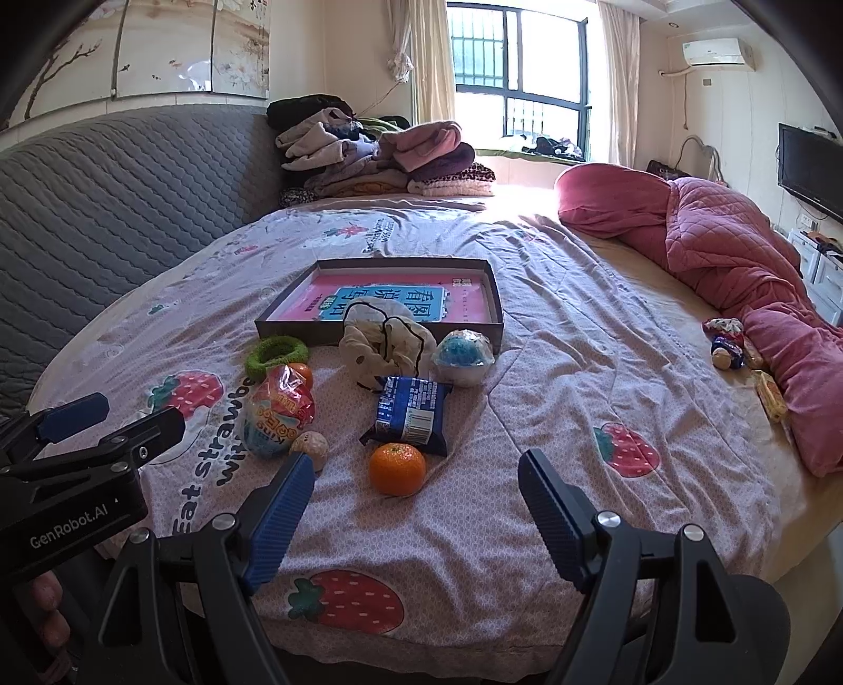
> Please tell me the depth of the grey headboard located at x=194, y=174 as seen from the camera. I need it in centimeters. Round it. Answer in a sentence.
The grey headboard located at x=194, y=174 sits 75 centimeters from the camera.
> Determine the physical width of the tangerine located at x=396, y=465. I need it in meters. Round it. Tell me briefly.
The tangerine located at x=396, y=465 measures 0.04 meters across.
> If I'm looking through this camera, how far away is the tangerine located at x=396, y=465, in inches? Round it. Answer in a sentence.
The tangerine located at x=396, y=465 has a depth from the camera of 8 inches.
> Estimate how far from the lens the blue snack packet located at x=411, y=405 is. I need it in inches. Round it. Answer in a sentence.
From the viewpoint of this photo, the blue snack packet located at x=411, y=405 is 10 inches away.
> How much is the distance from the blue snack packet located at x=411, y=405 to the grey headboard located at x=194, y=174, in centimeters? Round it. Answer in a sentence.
The real-world distance between the blue snack packet located at x=411, y=405 and the grey headboard located at x=194, y=174 is approximately 113 centimeters.
